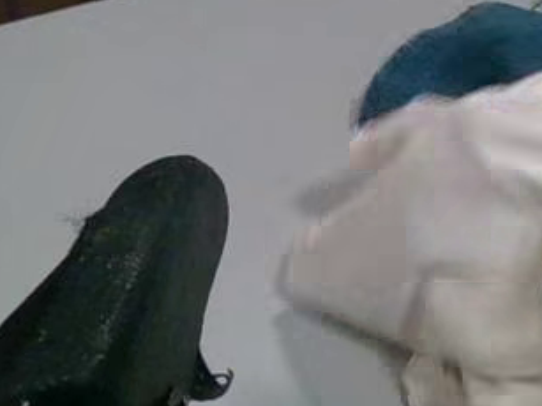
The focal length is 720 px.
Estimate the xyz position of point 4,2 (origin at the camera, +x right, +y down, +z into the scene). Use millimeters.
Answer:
(-418, -317, 1130)

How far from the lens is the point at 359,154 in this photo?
1.013ft

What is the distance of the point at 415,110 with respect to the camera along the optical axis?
0.276 m

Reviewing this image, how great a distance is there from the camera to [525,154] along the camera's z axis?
22.9cm

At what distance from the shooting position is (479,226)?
0.779 ft

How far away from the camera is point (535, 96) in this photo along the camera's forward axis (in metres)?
0.239

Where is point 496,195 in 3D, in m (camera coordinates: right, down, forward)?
(0.075, -0.003, 0.232)

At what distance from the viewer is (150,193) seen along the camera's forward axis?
0.087 meters

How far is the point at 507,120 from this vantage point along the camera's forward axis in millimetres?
235

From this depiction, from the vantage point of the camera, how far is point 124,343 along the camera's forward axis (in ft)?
0.214

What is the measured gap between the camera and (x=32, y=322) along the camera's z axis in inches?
2.65

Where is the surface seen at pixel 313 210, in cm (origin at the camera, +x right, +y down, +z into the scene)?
(2.1, 0.3, 35.4)
